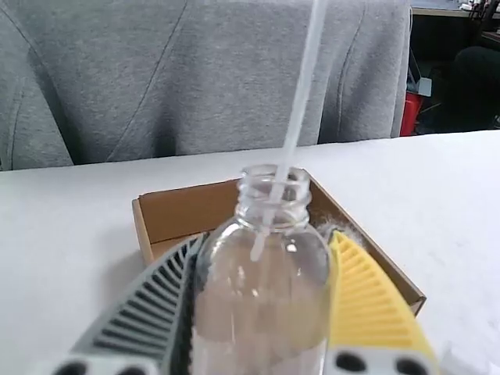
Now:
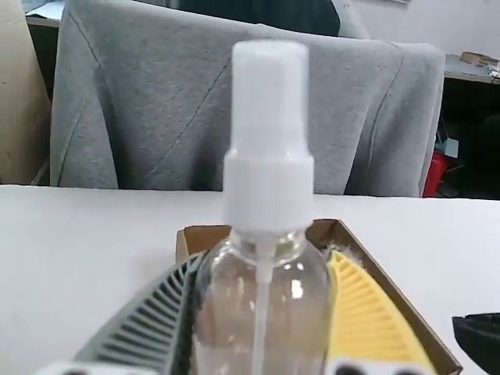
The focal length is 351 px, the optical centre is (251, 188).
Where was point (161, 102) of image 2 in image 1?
[107, 82]
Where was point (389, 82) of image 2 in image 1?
[351, 36]
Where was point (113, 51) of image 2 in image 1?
[44, 31]
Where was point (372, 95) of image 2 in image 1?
[334, 52]
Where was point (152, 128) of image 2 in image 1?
[102, 111]
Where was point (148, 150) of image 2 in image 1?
[102, 135]
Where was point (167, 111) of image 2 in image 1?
[115, 91]
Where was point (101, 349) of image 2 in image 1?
on the gripper
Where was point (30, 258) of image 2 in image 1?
out of view
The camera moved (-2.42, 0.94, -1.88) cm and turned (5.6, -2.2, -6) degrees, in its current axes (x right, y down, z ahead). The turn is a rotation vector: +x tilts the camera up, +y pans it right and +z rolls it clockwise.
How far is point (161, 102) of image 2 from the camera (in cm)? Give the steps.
Match in image 1: (107, 82)
Lens distortion: small
Corrected for the turn = (107, 82) rotated by (-5.6, 2.2, 6) degrees = (136, 107)
Shift in x = 136 - 161 = -25 px
Pixels from centre = 136 - 251 = -115 px
Depth = (focal length × move right - pixels from centre × move ahead) / shift = (351 × (-2.42) - (-115) × (-1.88)) / (-25) = (-849.42 - 216.2) / (-25) = -1065.62 / (-25) = 42.6 cm
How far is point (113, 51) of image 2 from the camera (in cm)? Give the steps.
Match in image 1: (44, 31)
Lens distortion: small
Corrected for the turn = (44, 31) rotated by (-5.6, 2.2, 6) degrees = (84, 55)
Shift in x = 84 - 113 = -29 px
Pixels from centre = 84 - 251 = -167 px
Depth = (focal length × move right - pixels from centre × move ahead) / shift = (351 × (-2.42) - (-167) × (-1.88)) / (-29) = (-849.42 - 313.96) / (-29) = -1163.38 / (-29) = 40.1 cm
